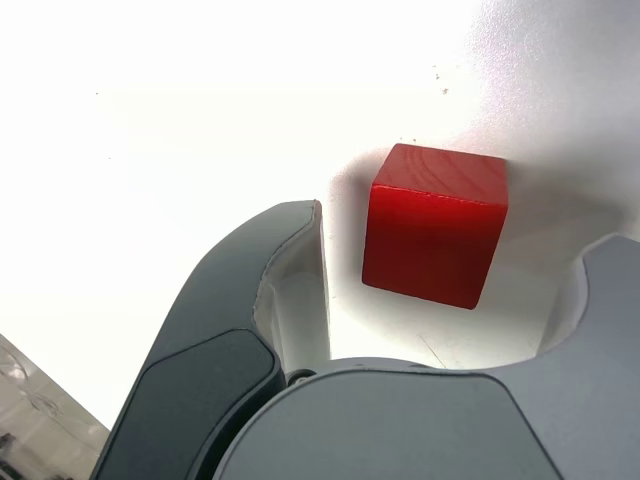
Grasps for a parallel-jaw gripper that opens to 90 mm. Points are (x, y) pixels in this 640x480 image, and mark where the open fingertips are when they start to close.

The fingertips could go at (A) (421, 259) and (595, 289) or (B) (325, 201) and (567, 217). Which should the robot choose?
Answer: B

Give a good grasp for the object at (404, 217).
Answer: [[354, 195], [524, 223]]

